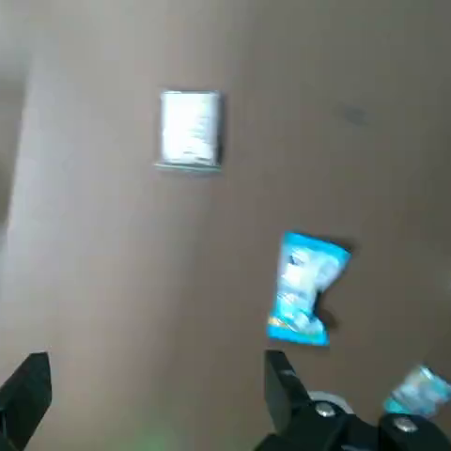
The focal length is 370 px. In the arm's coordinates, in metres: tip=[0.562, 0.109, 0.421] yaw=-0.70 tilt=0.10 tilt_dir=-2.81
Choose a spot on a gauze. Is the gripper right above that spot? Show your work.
Gauze: at (191, 129)
Going straight down, the gripper lands at: (189, 208)
Error right in the picture ~ 0.004 m
Error up in the picture ~ 0.117 m
Picture right, in the arm's axes = (cos(yaw), sin(yaw)) = (cos(-0.70), sin(-0.70)) = (0.765, -0.644)
Picture up, in the arm's axes = (-sin(yaw), cos(yaw)) = (0.644, 0.765)
Move = error right * picture right + error up * picture up = 0.004 * (0.765, -0.644) + 0.117 * (0.644, 0.765) = (0.078, 0.087) m
Goal = tip + move = (0.562, 0.109) + (0.078, 0.087) = (0.640, 0.196) m
Distance to move = sqrt(0.078**2 + 0.087**2) = 0.117 m
Lined up (within 0.02 m)? 0.117 >= 0.02, so no
